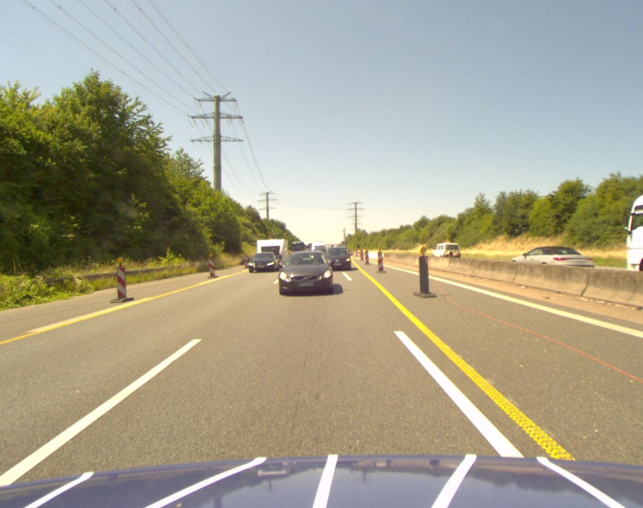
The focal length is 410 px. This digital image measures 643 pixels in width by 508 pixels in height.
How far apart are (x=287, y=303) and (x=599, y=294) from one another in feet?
27.4

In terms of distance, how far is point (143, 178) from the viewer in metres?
34.9

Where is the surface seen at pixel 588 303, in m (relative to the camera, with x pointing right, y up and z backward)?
(6.91, -1.28, -10.34)

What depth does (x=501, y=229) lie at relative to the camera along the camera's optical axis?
230 ft

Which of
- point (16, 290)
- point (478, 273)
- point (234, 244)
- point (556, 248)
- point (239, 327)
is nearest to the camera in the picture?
point (239, 327)

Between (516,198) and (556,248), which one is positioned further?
(516,198)

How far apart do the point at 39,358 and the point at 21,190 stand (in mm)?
20910

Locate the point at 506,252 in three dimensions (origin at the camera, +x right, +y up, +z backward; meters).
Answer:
(25.65, 0.25, -55.74)

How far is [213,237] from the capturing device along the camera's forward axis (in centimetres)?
4807

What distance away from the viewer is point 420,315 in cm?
951

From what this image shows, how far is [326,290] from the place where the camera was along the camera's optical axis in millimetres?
13240

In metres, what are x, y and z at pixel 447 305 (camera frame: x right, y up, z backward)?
(3.43, -1.39, -10.98)

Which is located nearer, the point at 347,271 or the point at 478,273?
the point at 478,273

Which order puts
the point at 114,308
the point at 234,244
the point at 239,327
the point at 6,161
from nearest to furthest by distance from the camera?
the point at 239,327 → the point at 114,308 → the point at 6,161 → the point at 234,244

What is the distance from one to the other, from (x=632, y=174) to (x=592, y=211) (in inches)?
207

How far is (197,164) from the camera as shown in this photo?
5408cm

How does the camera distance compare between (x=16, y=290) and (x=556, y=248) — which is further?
(x=556, y=248)

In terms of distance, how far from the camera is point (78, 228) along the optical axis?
24137 mm

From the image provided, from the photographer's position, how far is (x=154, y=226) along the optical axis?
37.8 m

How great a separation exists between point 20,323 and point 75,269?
1255 cm

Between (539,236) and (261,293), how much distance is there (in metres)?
53.4

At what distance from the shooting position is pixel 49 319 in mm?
11396

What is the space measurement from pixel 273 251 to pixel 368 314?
83.9 feet
